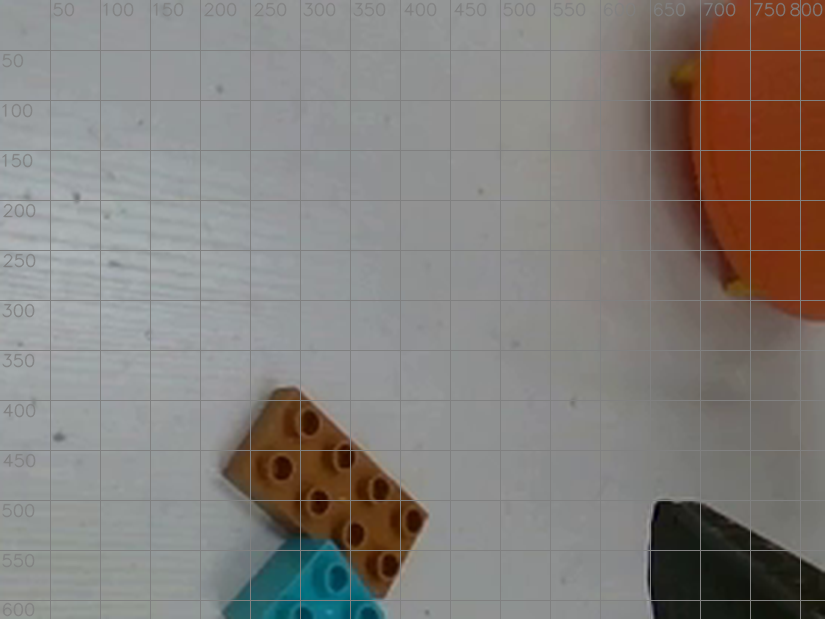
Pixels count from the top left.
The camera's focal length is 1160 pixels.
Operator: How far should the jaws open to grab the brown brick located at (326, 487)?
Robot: About 3.1 cm.
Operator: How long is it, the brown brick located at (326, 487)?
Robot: About 6.3 cm.
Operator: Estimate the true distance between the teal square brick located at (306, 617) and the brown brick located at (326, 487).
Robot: About 3.9 cm.
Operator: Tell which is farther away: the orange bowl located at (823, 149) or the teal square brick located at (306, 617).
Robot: The orange bowl.
